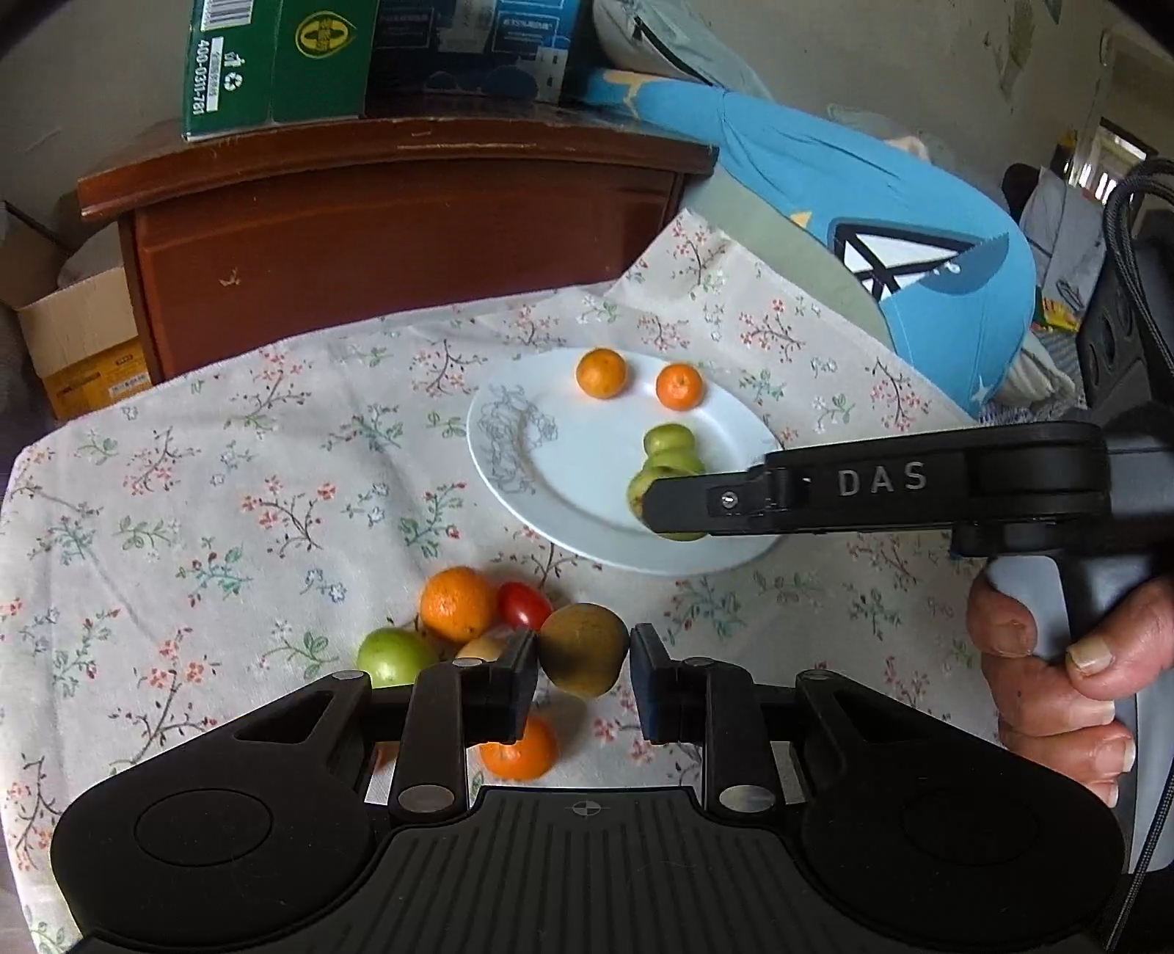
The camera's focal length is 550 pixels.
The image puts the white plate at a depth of three hundred twenty-two millimetres.
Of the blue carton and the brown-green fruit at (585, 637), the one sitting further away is the blue carton.
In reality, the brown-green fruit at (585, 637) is twenty-five millimetres wide.
